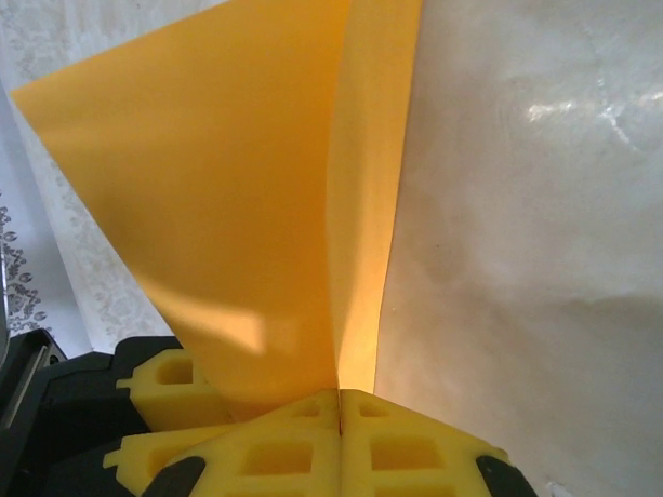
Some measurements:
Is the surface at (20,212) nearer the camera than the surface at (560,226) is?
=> Nope.
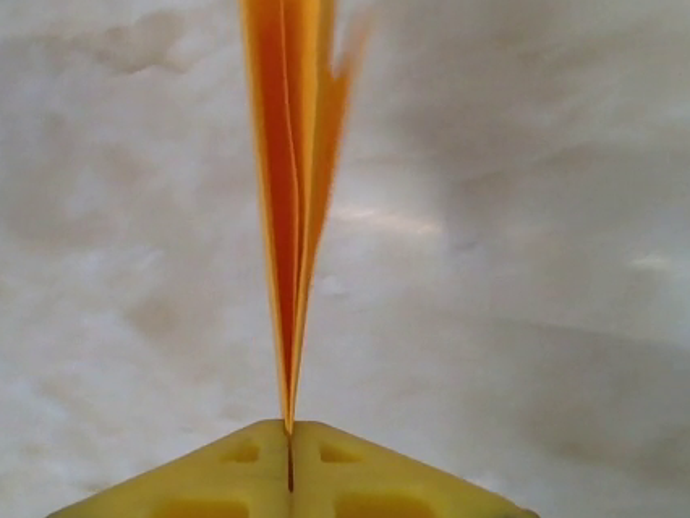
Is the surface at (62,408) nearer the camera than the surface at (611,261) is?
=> Nope.
